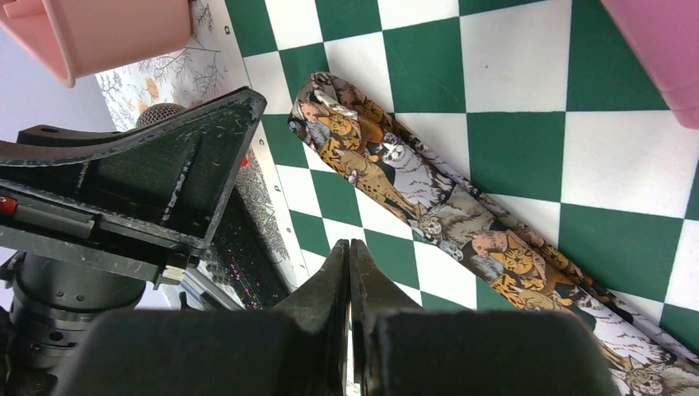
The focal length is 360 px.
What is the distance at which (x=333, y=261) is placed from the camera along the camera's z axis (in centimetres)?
11.3

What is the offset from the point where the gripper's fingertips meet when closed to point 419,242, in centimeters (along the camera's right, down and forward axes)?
(3.9, 0.5, 5.5)

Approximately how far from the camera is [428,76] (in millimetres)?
154

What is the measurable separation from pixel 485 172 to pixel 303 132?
0.092 metres

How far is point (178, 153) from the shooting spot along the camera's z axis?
17.5 centimetres

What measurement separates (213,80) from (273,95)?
6.9 cm

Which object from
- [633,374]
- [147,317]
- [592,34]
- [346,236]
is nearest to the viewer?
[147,317]

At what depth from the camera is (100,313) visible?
18.6cm

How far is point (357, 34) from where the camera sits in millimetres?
167

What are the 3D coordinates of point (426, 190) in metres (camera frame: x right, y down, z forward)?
(0.034, -0.005, 0.166)

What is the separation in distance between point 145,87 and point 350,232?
265mm

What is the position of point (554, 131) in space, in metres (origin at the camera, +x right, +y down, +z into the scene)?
(0.075, -0.026, 0.132)

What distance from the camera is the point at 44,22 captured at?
0.252 metres

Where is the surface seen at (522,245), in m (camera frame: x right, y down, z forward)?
(0.071, 0.018, 0.150)

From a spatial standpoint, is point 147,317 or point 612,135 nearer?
point 147,317

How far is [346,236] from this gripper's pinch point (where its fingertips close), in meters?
0.096

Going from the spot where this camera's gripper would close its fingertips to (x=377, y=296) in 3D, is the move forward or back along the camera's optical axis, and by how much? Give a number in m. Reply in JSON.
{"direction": "back", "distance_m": 0.064}

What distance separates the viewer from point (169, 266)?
0.558 ft

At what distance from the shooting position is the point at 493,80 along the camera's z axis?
0.138 metres

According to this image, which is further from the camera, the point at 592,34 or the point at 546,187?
the point at 546,187

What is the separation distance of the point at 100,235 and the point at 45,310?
0.052m

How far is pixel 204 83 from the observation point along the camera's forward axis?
27.5 cm

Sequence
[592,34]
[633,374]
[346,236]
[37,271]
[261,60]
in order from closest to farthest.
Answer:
[592,34] < [633,374] < [37,271] < [261,60] < [346,236]

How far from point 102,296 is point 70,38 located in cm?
14.0

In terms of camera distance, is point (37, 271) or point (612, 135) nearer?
point (612, 135)

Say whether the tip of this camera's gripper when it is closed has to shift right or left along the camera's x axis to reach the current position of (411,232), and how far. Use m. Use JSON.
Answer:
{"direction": "right", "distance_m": 0.034}

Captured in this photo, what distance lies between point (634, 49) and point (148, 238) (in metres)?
0.198
